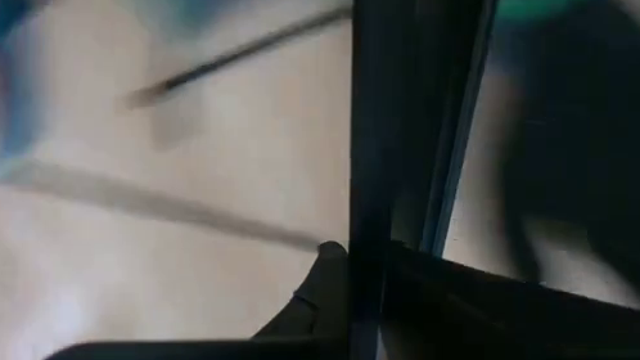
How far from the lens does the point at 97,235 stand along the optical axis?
0.24 m

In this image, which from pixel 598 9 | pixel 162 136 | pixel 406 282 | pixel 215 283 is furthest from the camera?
pixel 215 283

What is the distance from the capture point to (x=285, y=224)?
0.729 ft

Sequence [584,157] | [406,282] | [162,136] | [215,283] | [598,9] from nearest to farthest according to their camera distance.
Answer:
[406,282]
[598,9]
[584,157]
[162,136]
[215,283]

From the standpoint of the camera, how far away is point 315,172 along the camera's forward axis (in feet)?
0.69

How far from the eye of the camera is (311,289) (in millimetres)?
74

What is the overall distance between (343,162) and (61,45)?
0.14 metres

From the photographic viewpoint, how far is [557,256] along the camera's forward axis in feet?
0.68

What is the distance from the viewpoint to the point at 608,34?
6.40 inches

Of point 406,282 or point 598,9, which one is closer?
point 406,282

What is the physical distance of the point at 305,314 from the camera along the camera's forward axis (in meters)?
0.06

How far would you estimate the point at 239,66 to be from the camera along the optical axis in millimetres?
193

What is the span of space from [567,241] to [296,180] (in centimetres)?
13.7

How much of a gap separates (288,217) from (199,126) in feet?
0.21

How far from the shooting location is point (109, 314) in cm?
25.9

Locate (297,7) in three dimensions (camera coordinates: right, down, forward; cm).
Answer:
(-1.0, -7.5, 18.1)

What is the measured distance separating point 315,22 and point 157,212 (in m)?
0.13

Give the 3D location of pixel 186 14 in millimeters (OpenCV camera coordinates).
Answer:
(-59, -74, 187)

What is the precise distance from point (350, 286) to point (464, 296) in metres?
0.02

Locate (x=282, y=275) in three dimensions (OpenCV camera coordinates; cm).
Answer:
(-2.1, 5.4, 23.5)

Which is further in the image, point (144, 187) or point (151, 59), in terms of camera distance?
point (144, 187)

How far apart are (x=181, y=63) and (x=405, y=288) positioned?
0.16 meters

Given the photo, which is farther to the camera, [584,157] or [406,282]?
[584,157]
